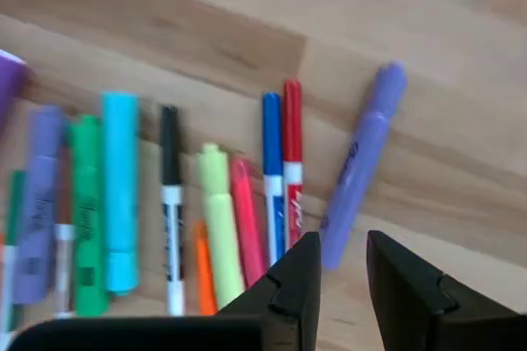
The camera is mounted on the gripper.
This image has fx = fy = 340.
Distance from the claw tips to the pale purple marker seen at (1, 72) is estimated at 0.22 metres.
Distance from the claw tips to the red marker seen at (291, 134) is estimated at 0.10 metres.
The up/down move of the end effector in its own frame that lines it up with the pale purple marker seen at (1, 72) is 0.05 metres up.
